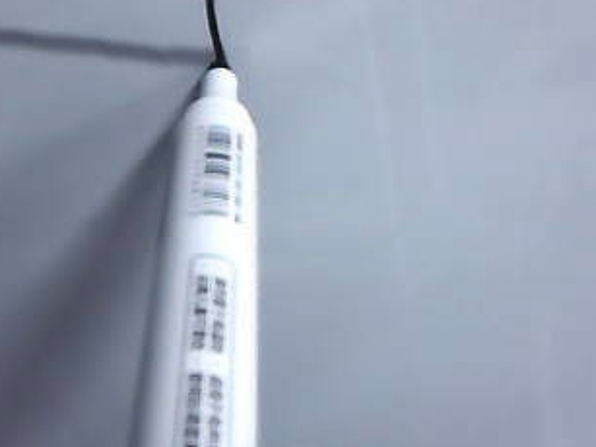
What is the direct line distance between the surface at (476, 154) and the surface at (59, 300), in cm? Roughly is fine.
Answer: 10 centimetres
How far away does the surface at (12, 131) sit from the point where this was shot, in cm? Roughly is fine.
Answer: 18 centimetres
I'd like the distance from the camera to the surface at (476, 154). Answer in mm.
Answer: 176 millimetres
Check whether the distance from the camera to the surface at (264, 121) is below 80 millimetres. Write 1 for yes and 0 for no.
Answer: 0
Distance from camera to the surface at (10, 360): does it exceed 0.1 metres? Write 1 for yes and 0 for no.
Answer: 1
